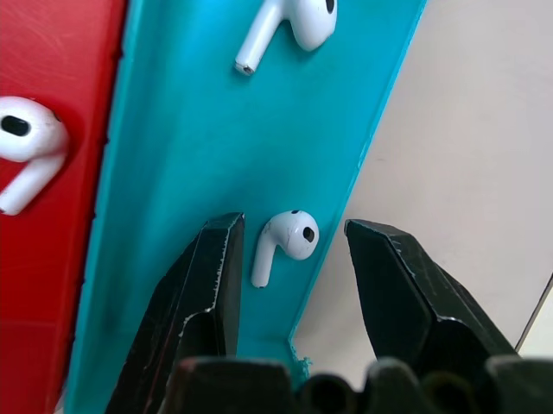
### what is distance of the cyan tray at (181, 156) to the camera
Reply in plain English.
From where the picture was taken, the cyan tray at (181, 156) is about 0.095 metres away.

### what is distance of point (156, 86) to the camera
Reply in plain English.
From where the picture was taken, point (156, 86) is about 0.084 metres away.

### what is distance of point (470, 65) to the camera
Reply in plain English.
From where the picture was taken, point (470, 65) is about 0.114 metres away.

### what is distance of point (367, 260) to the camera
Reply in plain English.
From where the picture was taken, point (367, 260) is about 0.089 metres away.

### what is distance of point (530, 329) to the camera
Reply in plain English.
From where the picture was taken, point (530, 329) is about 0.175 metres away.

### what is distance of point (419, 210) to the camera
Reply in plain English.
From where the picture was taken, point (419, 210) is about 0.130 metres away.

